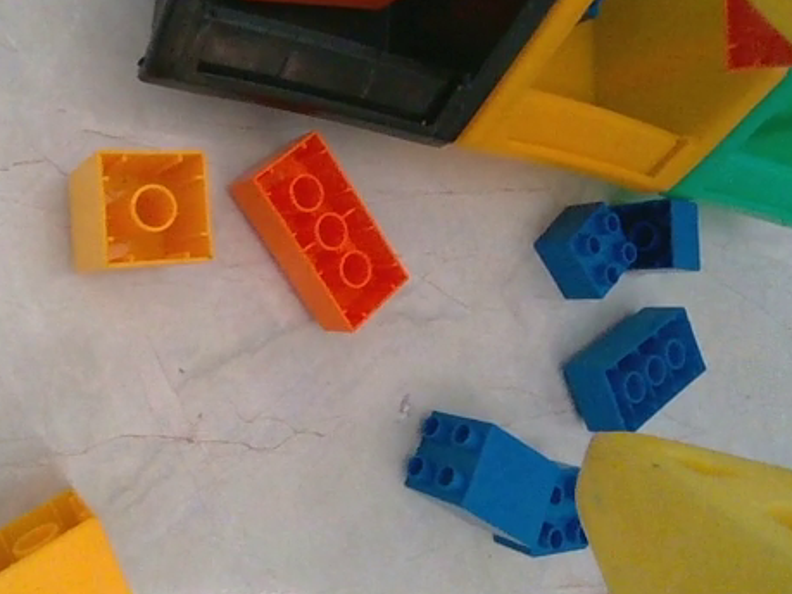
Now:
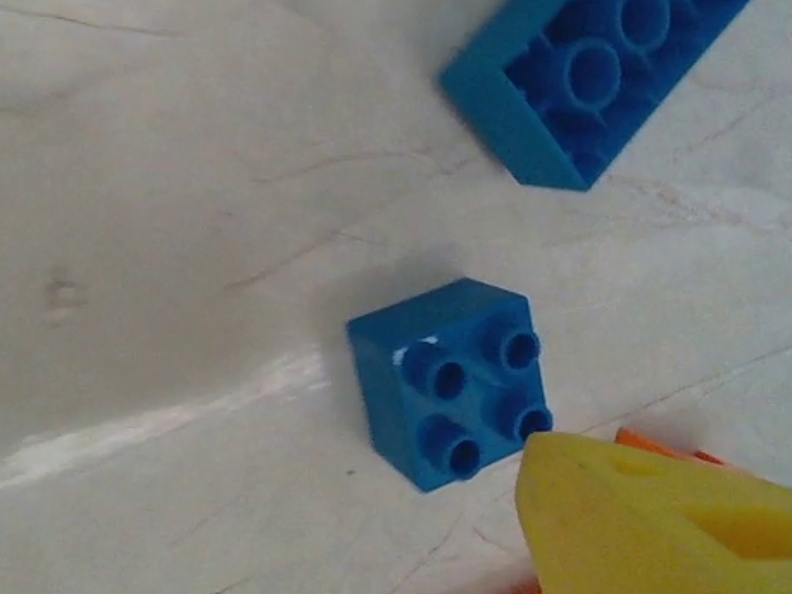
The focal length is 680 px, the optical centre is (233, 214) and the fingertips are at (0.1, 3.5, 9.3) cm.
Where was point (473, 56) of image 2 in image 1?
[585, 362]
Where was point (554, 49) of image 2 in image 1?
[620, 371]
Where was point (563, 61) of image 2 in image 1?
[624, 377]
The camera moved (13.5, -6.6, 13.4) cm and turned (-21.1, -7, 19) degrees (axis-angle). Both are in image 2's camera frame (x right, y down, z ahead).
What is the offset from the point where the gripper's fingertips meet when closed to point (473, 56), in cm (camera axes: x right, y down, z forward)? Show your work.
Match in image 1: (585, 362)
Lens distortion: small
With the camera's turn undone = (585, 362) rotated by (21.1, 7, -19) degrees = (695, -36)
Parallax in x = 695 - 473 = 222 px
Pixels from centre = 695 - 233 = 462 px
Depth = (focal length * move right - pixels from centre * move ahead) / parallax = (680 * 13.5 - 462 * 13.4) / 222 = (9180 - 6190.8) / 222 = 2989.2 / 222 = 13.5 cm
Right of the camera = (x - centre x) * depth / focal length = (473 - 233) * 13.5 / 680 = 4.8 cm
Down from the camera = (y - centre y) * depth / focal length = (56 - 214) * 13.5 / 680 = -3.1 cm
Offset = (right, down, depth) - fingertips = (4.8, -3.1, 13.5) - (0.1, 3.5, 9.3) = (4.7, -6.6, 4.2) cm
Would closing now pinch that exact spot? no
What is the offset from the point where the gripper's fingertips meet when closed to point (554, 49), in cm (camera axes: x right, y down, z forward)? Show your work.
Match in image 1: (620, 371)
Lens distortion: small
With the camera's turn undone = (620, 371) rotated by (21.1, 7, -19) degrees = (738, -40)
Parallax in x = 738 - 554 = 184 px
Pixels from centre = 738 - 233 = 505 px
Depth = (focal length * move right - pixels from centre * move ahead) / parallax = (680 * 13.5 - 505 * 13.4) / 184 = (9180 - 6767) / 184 = 2413 / 184 = 13.1 cm
Right of the camera = (x - centre x) * depth / focal length = (554 - 233) * 13.1 / 680 = 6.2 cm
Down from the camera = (y - centre y) * depth / focal length = (49 - 214) * 13.1 / 680 = -3.2 cm
Offset = (right, down, depth) - fingertips = (6.2, -3.2, 13.1) - (0.1, 3.5, 9.3) = (6.1, -6.7, 3.8) cm
Would closing now pinch that exact spot? no
